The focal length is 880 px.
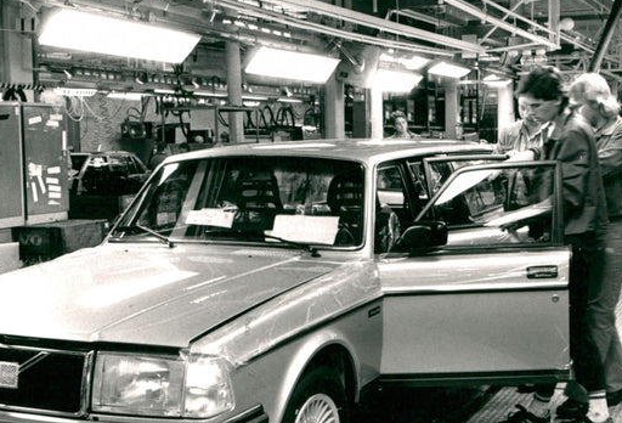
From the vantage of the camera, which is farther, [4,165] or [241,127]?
[241,127]

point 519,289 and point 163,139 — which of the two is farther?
point 163,139

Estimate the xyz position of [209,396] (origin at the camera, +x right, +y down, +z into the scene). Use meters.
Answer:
(-0.37, 0.67, 3.19)

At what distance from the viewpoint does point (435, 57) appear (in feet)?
45.1

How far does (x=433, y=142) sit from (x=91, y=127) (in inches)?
917

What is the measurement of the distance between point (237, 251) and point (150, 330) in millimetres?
1240

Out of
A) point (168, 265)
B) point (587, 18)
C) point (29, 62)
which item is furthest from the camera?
point (587, 18)

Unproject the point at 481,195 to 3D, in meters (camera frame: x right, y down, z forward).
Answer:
(1.11, -0.11, 5.72)

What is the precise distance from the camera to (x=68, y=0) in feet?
23.6

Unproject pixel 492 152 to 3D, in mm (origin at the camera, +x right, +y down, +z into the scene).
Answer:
(1318, -427, 6398)

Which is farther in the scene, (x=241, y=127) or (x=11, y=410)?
(x=241, y=127)

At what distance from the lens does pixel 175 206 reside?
4972mm

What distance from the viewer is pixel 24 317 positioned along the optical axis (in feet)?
11.6

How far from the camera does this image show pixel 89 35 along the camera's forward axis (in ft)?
25.0

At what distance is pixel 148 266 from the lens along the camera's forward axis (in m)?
4.28

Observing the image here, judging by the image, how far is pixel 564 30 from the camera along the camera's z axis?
45.6ft

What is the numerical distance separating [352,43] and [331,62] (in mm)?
1564

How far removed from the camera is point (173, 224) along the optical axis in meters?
4.88

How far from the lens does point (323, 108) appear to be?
15015 millimetres

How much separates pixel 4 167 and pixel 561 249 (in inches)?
191

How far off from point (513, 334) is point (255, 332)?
5.31 feet

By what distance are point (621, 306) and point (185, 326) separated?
6.15m

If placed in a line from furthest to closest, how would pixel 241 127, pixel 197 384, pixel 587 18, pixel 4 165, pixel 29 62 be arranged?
pixel 587 18 → pixel 241 127 → pixel 29 62 → pixel 4 165 → pixel 197 384
